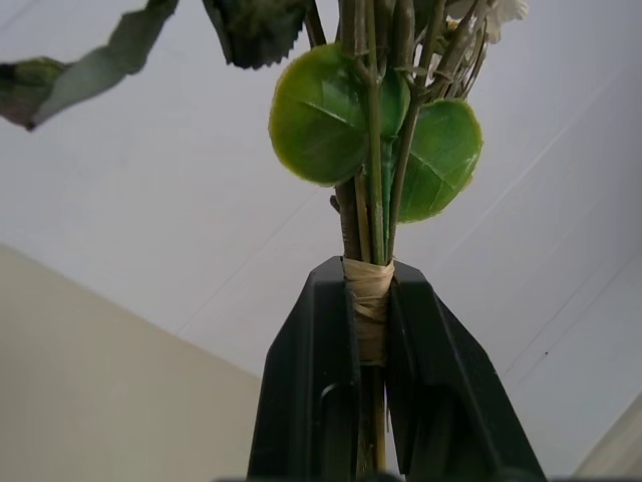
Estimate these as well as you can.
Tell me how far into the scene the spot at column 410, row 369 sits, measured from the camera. around 63 mm
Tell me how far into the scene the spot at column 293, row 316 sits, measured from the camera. around 74 mm
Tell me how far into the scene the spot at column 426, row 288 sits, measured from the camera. around 79 mm
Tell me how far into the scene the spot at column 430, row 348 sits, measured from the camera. around 65 mm
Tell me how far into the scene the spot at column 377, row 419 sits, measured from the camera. around 80 mm
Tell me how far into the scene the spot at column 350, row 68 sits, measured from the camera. around 73 mm
